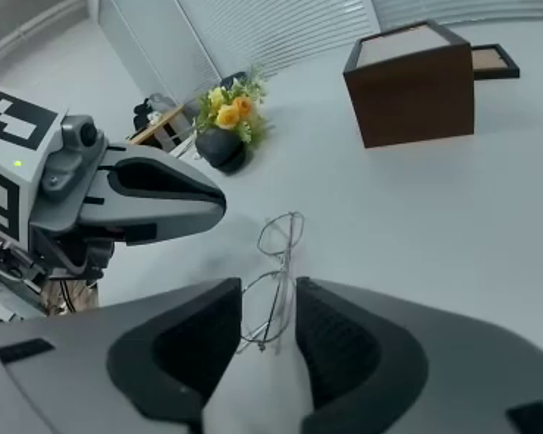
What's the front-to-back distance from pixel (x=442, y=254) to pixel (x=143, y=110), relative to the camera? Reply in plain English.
Taking pixel (x=442, y=254) as the reference, pixel (x=143, y=110) is farther away by 243 cm.
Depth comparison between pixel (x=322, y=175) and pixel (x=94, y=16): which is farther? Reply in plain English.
Of pixel (x=322, y=175) and pixel (x=94, y=16), the one sitting further away is pixel (x=94, y=16).
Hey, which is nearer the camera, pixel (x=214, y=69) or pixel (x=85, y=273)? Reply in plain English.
In the depth comparison of pixel (x=214, y=69) and pixel (x=85, y=273), the closer one is pixel (x=85, y=273).
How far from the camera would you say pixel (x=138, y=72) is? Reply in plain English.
The camera is separated from pixel (x=138, y=72) by 216 cm.
